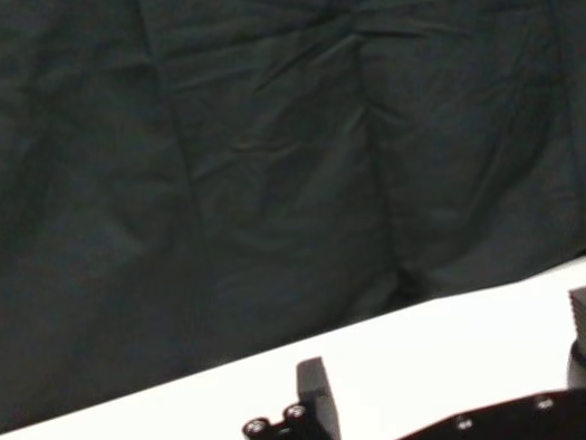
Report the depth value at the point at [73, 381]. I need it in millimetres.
approximately 553 millimetres

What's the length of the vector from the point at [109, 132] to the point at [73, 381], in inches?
approximately 8.1 inches

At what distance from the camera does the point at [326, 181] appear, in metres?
approximately 0.579 metres

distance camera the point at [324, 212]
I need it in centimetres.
approximately 58.5 centimetres

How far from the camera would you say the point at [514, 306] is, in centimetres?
approximately 57.0 centimetres

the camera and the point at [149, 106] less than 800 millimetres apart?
yes

